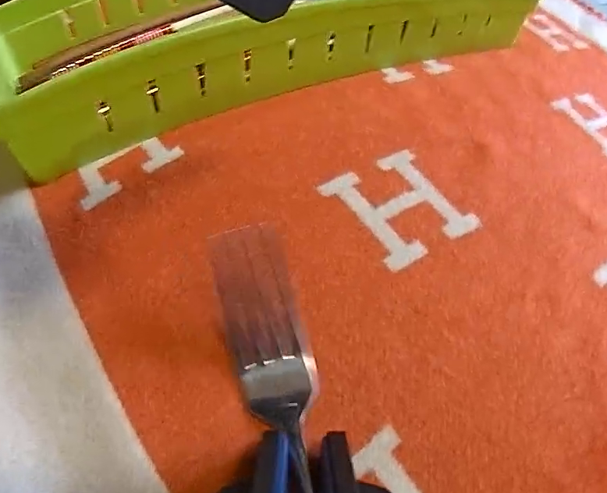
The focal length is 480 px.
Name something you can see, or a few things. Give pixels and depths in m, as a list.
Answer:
- steel fork (264,315): 0.136 m
- orange blanket (495,292): 0.157 m

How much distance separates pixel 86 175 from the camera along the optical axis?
0.181 meters

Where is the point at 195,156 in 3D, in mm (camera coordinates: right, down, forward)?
(-43, -37, 188)

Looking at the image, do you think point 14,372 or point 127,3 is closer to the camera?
point 14,372

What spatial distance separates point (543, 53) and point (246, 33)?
0.205 meters

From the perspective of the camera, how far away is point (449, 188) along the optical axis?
18.5cm

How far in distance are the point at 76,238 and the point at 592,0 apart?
49.5 centimetres

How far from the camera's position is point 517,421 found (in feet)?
0.424

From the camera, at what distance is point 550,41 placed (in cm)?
28.1

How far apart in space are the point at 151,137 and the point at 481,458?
0.574 feet

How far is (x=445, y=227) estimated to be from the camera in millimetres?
173

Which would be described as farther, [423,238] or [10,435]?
[423,238]

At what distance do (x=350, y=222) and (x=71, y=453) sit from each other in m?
0.120

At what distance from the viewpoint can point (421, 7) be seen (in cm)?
20.5

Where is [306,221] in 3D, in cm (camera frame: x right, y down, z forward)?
(0.1, -0.9, 17.1)

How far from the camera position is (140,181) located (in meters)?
0.179

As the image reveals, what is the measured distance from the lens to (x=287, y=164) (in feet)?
0.614

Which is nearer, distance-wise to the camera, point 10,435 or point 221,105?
point 10,435
